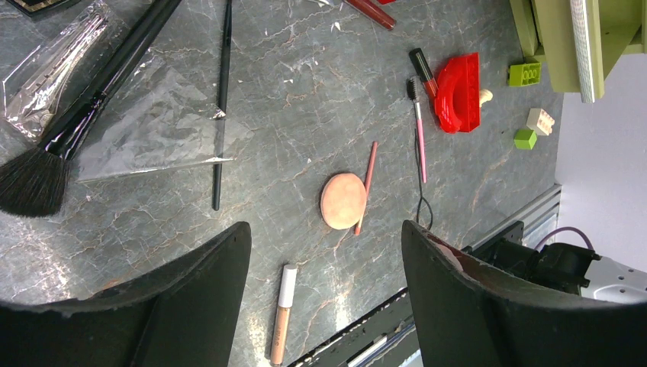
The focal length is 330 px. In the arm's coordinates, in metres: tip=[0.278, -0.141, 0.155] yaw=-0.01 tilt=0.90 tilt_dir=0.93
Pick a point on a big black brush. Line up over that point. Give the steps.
Big black brush: pixel (34, 175)
Spot straight below the gripper: (218, 180)
Error right in the image ≈ -0.108 m
Error up in the image ≈ 0.018 m
Image right, in the arm's axes = (cos(yaw), sin(yaw)) = (cos(-0.01), sin(-0.01)) = (1.000, -0.010)
Image up, in the arm's axes = (-sin(yaw), cos(yaw)) = (0.010, 1.000)
Move = error right * image right + error up * image up = -0.108 * (1.000, -0.010) + 0.018 * (0.010, 1.000) = (-0.108, 0.019) m
Target = tip + move = (0.278, -0.141) + (-0.108, 0.019) = (0.170, -0.122) m
Distance to move = sqrt((-0.108)^2 + 0.019^2) = 0.110 m
Lined up already (within 0.02 m)? 0.110 >= 0.02, so no
